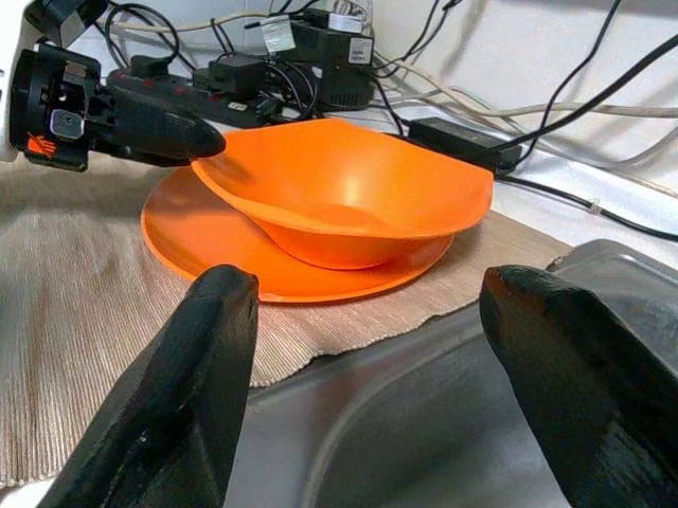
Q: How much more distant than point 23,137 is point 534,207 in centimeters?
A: 21.5 centimeters
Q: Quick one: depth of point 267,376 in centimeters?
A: 18.9 centimeters
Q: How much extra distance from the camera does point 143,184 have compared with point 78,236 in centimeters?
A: 7.5 centimeters
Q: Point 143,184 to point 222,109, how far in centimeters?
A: 22.9 centimeters
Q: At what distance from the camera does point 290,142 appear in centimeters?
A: 34.2 centimeters
